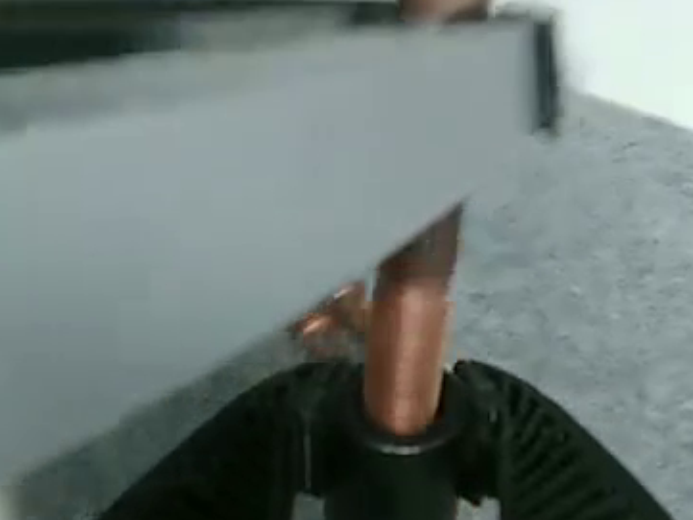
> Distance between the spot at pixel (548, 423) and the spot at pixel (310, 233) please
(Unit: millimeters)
61 mm
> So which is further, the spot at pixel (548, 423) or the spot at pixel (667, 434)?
the spot at pixel (667, 434)
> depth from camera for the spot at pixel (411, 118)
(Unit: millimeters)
68 mm
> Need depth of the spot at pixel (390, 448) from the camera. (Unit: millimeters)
108 mm
